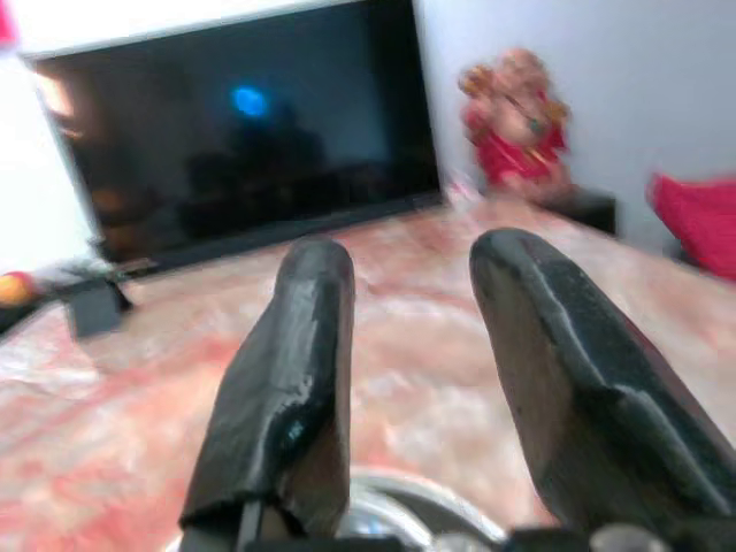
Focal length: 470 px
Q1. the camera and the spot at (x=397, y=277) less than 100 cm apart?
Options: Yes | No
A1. Yes

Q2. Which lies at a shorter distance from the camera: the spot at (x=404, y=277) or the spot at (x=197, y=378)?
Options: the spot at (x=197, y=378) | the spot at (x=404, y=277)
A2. the spot at (x=197, y=378)

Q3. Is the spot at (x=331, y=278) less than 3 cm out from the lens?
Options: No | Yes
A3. No

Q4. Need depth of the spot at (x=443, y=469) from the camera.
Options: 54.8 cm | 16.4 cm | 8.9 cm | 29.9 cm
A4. 29.9 cm

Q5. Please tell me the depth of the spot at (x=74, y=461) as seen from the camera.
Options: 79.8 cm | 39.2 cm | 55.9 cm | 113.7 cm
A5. 39.2 cm

